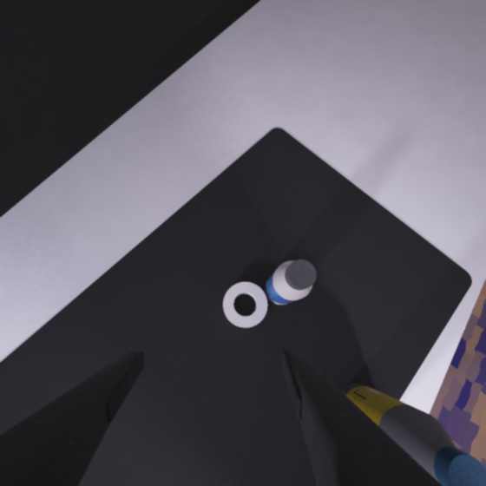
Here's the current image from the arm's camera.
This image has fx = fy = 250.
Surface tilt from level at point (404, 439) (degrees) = 62
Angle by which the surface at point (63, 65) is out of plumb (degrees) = 0
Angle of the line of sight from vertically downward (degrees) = 18
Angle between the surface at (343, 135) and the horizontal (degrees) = 0
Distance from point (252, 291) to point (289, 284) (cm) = 9
